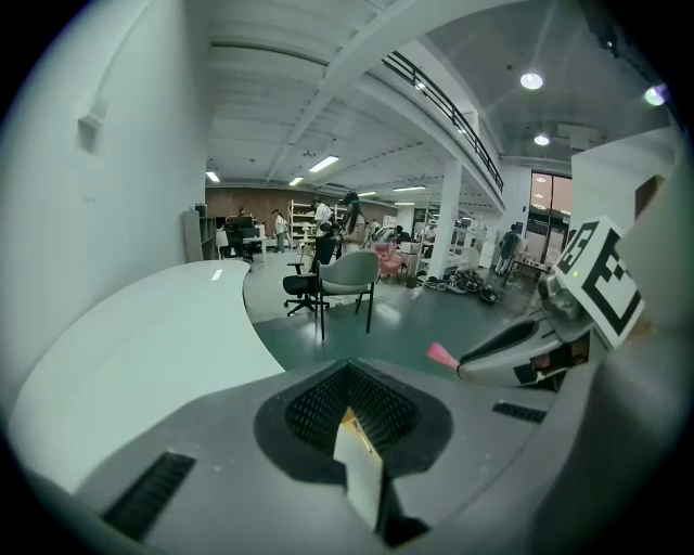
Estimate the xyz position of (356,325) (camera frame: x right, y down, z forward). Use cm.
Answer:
(10.2, 47.9, 161.6)

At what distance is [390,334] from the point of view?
1.522m

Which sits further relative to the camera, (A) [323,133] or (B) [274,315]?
(A) [323,133]

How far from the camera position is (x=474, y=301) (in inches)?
93.95

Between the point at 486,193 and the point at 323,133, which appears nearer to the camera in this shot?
the point at 323,133

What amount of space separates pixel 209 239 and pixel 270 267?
8.439ft

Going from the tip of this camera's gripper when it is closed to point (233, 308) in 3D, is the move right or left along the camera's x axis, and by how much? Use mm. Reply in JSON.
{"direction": "left", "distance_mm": 273}

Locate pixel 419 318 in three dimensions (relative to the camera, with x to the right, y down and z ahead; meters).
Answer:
(0.877, 0.479, 1.848)

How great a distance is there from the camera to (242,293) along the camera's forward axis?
429 mm

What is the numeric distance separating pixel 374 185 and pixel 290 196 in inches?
115.38

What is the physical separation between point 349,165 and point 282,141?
2.081 metres

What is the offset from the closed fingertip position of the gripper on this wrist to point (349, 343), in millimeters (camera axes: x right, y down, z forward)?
(23, 507, 1252)

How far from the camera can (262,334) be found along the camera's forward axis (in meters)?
1.328

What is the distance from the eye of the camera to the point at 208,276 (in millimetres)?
495

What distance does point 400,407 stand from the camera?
0.061 metres

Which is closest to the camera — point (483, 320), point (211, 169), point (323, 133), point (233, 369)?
point (233, 369)

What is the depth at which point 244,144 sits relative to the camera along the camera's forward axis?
2494 millimetres

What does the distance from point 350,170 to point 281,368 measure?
16.882 ft

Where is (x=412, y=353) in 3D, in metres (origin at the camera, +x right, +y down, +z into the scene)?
(0.569, 0.648, 1.277)

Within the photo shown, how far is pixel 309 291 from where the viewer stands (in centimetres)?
185.7

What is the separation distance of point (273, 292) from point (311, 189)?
4.461 meters

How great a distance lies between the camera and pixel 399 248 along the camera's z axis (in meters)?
4.186

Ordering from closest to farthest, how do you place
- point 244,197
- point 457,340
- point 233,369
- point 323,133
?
1. point 233,369
2. point 457,340
3. point 323,133
4. point 244,197

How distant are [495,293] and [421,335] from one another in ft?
6.702

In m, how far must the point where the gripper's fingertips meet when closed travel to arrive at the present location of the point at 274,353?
1.283

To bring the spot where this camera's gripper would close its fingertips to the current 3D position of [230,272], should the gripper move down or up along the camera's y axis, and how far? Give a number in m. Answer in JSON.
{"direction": "up", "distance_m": 0.076}

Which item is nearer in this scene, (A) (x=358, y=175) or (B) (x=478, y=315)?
(B) (x=478, y=315)
